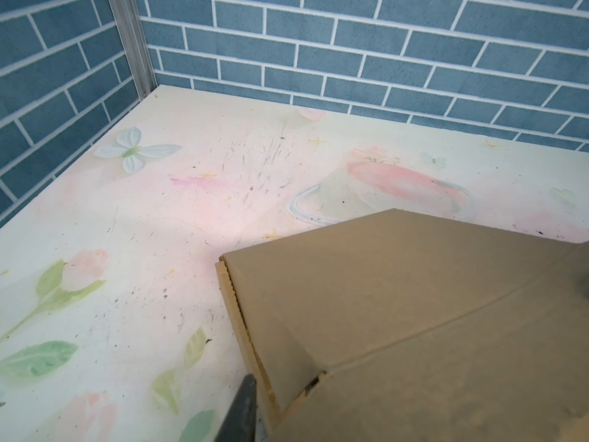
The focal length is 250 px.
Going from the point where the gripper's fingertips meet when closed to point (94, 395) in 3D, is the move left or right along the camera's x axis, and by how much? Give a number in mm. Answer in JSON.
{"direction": "left", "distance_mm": 142}

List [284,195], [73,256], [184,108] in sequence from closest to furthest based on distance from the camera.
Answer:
1. [73,256]
2. [284,195]
3. [184,108]

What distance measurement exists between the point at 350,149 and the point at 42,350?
44.6 centimetres

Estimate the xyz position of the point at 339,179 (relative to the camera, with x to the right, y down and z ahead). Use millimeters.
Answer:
(65, -55, 378)

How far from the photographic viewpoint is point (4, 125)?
0.30 metres

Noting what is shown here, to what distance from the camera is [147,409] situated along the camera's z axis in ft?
0.54

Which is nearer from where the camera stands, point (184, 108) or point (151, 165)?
point (151, 165)

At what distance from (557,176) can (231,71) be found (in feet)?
2.04

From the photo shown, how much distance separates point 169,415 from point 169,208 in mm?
207

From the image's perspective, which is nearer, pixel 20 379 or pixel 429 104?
pixel 20 379

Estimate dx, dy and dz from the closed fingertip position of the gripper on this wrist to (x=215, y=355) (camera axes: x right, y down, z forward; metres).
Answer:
(-0.059, 0.047, 0.106)

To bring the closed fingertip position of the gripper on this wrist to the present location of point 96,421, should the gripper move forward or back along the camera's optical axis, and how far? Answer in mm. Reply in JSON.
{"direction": "forward", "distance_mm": 67}

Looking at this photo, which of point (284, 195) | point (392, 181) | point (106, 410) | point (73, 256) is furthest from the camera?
point (392, 181)

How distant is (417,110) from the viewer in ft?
1.79

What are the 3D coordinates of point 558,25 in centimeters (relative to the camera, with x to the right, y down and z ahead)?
(40.9, -28.2, 44.4)

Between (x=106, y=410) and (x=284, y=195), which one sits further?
(x=284, y=195)

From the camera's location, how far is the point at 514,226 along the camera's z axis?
35.7 cm

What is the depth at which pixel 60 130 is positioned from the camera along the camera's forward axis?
372 mm

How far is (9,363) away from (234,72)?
0.54m

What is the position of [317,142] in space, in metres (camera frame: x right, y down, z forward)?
(0.038, -0.123, 0.441)

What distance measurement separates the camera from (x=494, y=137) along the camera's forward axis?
565mm

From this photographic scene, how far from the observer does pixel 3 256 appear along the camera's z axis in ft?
0.75

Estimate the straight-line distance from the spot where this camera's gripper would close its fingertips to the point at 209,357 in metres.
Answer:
0.13

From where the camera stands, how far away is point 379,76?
1.681 ft

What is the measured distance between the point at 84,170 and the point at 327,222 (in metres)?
0.34

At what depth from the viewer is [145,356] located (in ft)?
0.62

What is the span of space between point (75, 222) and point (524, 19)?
0.70 meters
